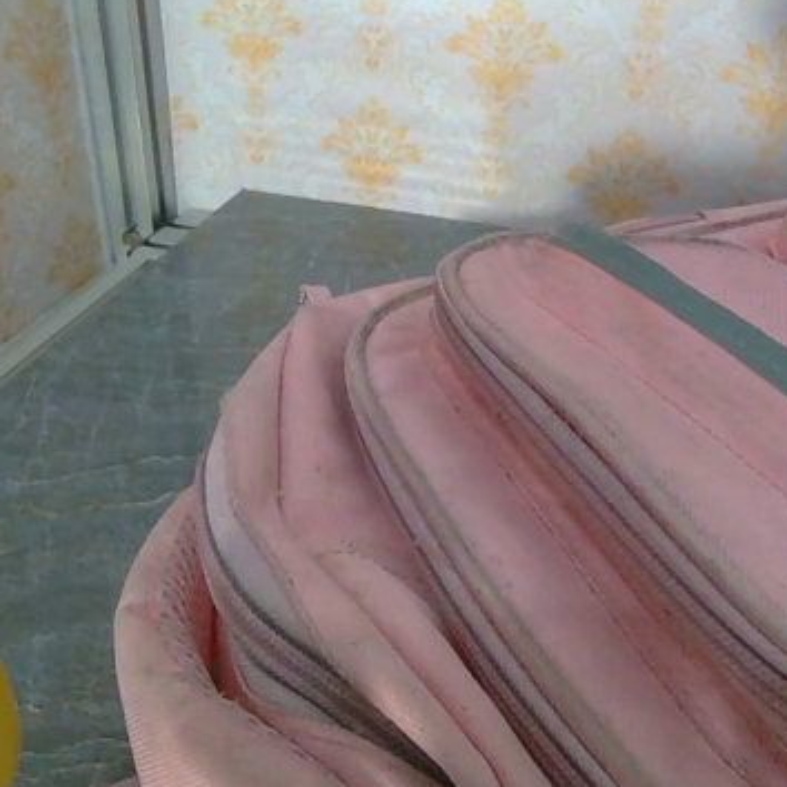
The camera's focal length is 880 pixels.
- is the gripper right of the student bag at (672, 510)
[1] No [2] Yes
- 1
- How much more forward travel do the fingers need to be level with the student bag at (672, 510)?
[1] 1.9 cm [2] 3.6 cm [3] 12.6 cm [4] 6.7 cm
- 4
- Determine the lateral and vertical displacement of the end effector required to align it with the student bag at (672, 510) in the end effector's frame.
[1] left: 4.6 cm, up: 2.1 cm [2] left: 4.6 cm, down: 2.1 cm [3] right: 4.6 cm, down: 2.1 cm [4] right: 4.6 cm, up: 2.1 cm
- 3
